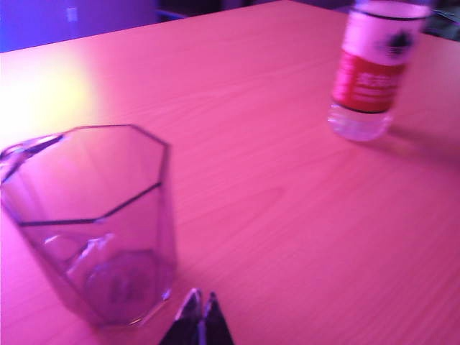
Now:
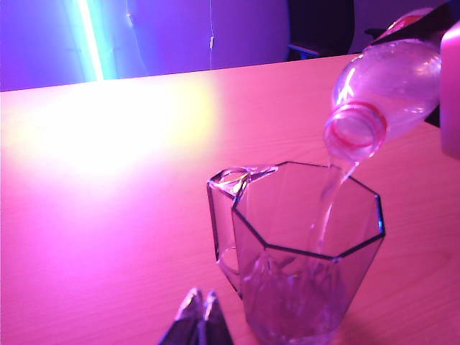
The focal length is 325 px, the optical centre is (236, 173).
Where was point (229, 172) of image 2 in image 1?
[12, 151]
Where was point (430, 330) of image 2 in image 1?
[262, 261]
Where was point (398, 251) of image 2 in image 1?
[239, 196]
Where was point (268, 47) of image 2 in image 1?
[137, 14]
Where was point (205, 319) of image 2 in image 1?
on the gripper
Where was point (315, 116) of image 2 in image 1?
[169, 79]
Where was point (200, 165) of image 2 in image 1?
hidden
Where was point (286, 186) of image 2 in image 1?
[86, 155]
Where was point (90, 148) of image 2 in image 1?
out of view
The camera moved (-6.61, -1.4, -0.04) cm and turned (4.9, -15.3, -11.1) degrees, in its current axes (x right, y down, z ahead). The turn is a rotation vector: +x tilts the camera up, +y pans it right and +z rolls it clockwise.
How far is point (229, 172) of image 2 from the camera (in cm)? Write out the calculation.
In image 1: (12, 151)
Lens distortion: small
With the camera's turn undone = (12, 151) rotated by (-4.9, 15.3, 11.1) degrees = (127, 150)
Disparity in x = 127 - 229 = -102 px
Pixels from centre = 127 - 236 = -109 px
Depth = (focal length * move right - pixels from centre * move ahead) / disparity = (325 * (-6.61) - (-109) * (-0.04)) / (-102) = (-2148.25 - 4.36) / (-102) = -2152.61 / (-102) = 21.1 cm
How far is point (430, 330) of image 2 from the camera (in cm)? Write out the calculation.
In image 1: (262, 261)
Lens distortion: small
With the camera's turn undone = (262, 261) rotated by (-4.9, 15.3, 11.1) degrees = (333, 310)
Disparity in x = 333 - 430 = -97 px
Pixels from centre = 333 - 236 = 97 px
Depth = (focal length * move right - pixels from centre * move ahead) / disparity = (325 * (-6.61) - 97 * (-0.04)) / (-97) = (-2148.25 - (-3.88)) / (-97) = -2144.37 / (-97) = 22.1 cm
